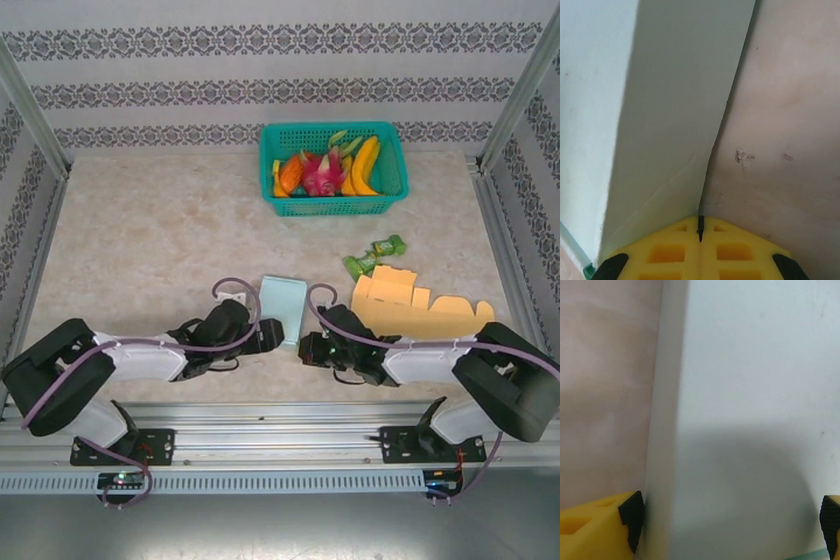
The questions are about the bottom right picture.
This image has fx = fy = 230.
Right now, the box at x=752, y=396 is 4.5 cm from the gripper tips.
